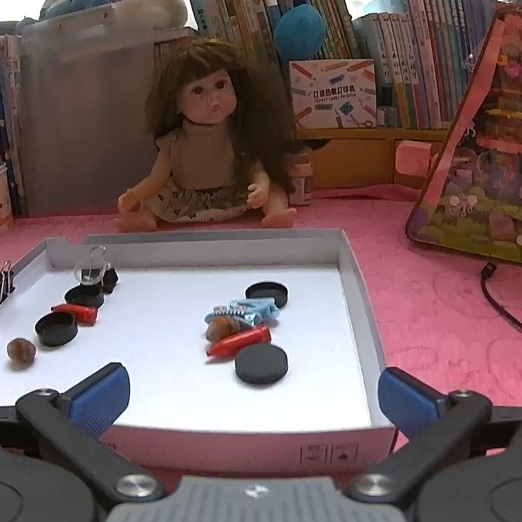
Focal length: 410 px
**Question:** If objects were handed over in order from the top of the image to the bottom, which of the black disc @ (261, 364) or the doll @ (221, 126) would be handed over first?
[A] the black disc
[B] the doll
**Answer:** [B] the doll

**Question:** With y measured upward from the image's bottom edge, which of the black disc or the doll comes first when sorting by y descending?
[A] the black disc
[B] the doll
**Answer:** [B] the doll

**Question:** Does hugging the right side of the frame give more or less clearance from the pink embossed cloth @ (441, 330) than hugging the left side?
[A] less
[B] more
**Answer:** [A] less

